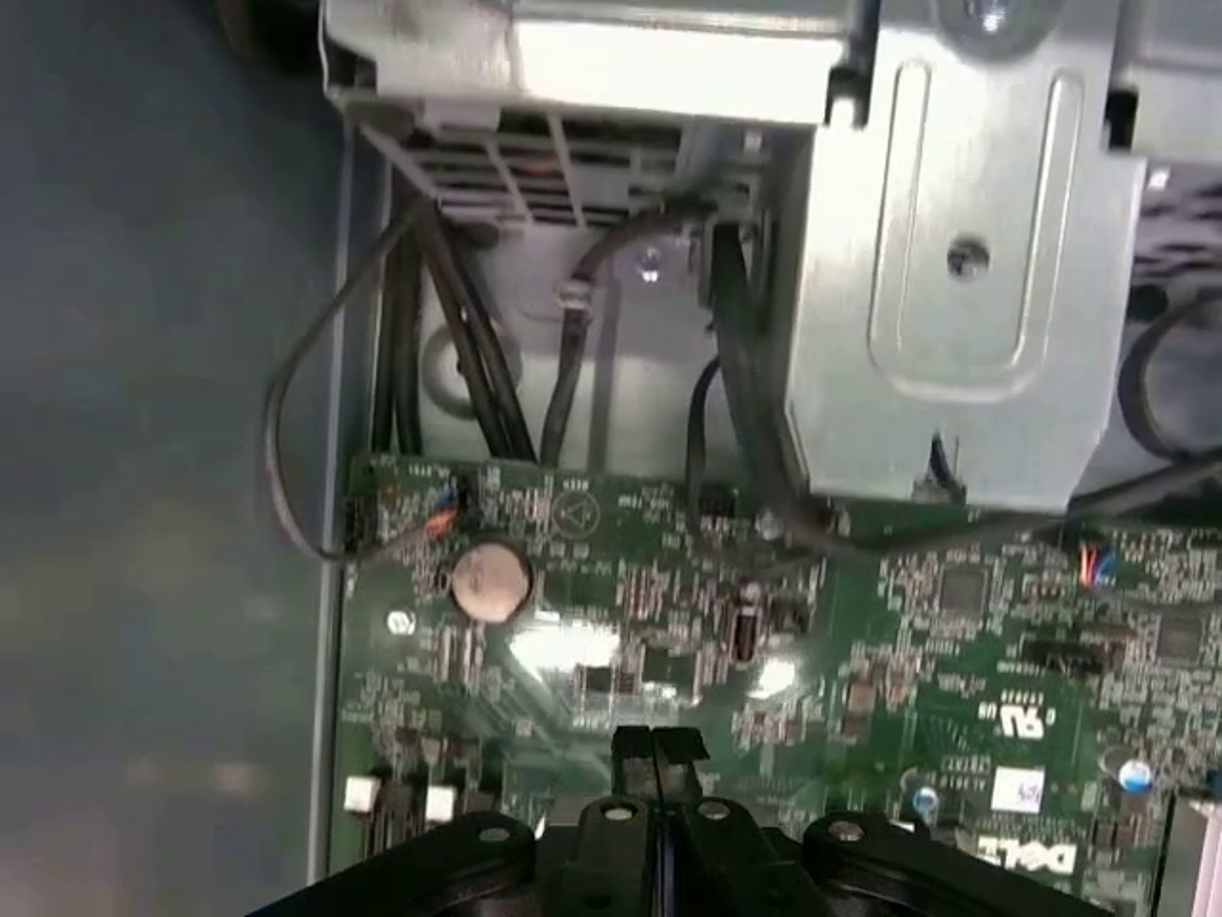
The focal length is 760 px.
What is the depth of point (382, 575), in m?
0.20
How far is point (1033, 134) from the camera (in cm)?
10.8
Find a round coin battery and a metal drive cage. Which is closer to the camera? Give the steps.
Round coin battery: at (489, 581), depth ≈ 19.5 cm
Metal drive cage: at (957, 247), depth ≈ 11.0 cm
Comparison: 11.0 < 19.5
Answer: metal drive cage
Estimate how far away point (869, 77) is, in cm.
11.0
